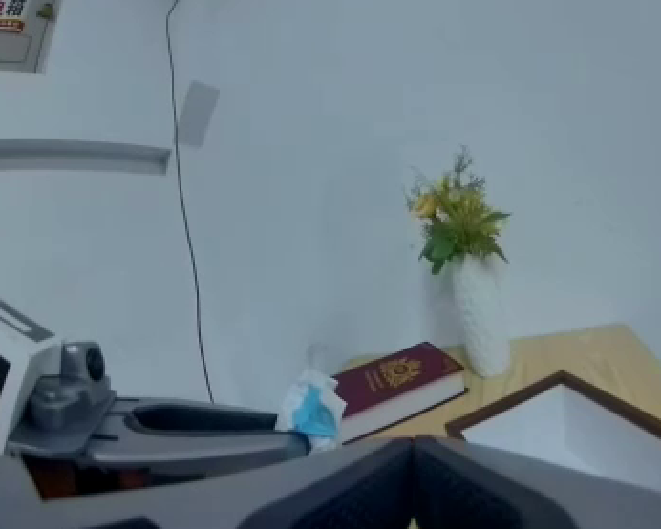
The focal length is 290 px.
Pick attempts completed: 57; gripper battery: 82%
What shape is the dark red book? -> The book is a thick rectangular block.
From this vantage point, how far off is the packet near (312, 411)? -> ~142 millimeters.
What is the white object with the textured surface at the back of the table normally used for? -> Holding flowers
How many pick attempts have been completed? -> 57 pick attempts
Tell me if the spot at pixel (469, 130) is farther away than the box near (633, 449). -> Yes.
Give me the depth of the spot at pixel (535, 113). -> ~403 millimeters.
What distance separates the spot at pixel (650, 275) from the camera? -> ~304 millimeters.
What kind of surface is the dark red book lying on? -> A light wooden tabletop
